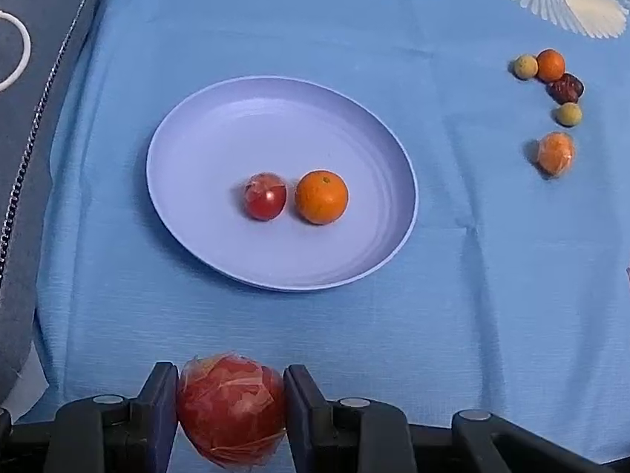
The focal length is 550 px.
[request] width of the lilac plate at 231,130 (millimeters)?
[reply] Somewhere near 201 mm.
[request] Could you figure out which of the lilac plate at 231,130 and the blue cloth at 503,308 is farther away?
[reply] The more distant is the lilac plate.
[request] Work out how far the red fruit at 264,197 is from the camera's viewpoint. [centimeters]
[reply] Approximately 38 cm.
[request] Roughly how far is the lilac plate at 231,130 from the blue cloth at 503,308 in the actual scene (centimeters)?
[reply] It comes to 25 cm.
